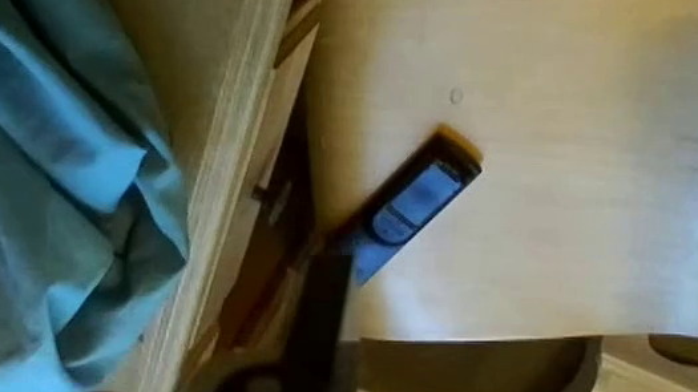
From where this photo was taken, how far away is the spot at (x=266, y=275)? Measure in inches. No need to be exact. 45 inches.
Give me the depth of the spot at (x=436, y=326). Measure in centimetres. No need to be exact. 94 centimetres.
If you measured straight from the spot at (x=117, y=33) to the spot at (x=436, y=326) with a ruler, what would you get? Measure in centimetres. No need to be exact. 56 centimetres.
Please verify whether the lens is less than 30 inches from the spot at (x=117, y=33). Yes.
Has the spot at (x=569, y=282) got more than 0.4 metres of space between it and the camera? Yes.
